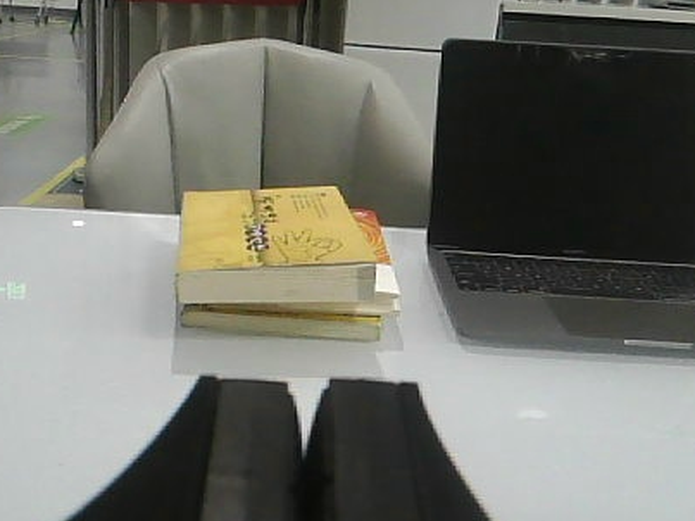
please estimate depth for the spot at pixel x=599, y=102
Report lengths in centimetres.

83.1

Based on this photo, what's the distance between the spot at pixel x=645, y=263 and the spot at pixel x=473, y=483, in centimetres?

46.0

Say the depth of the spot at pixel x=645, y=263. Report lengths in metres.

0.857

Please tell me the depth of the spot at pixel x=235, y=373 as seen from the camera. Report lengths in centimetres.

57.8

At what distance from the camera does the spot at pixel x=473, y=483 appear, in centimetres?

47.6

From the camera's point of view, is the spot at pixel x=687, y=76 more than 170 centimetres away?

No.

